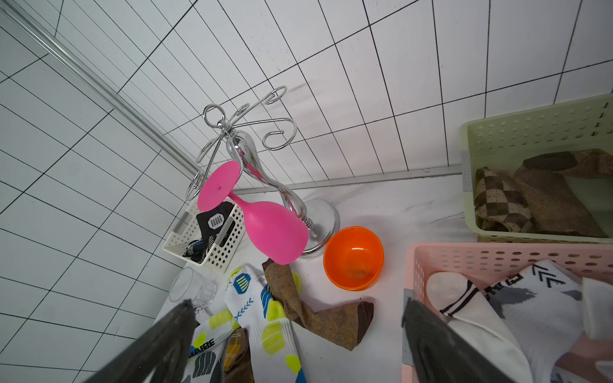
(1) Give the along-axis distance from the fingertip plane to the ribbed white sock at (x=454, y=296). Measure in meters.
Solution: approximately 0.154 meters
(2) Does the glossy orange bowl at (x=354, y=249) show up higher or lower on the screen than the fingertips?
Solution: higher
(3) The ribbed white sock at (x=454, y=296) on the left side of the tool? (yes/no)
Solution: no
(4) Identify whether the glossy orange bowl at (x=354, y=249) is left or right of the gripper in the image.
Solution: right
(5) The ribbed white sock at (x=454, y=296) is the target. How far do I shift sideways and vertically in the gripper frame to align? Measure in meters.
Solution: right by 0.227 meters, down by 0.178 meters
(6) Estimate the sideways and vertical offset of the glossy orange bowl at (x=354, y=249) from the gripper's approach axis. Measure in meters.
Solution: right by 0.111 meters, down by 0.200 meters
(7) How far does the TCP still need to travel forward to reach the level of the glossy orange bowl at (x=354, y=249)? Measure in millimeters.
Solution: approximately 273 millimeters
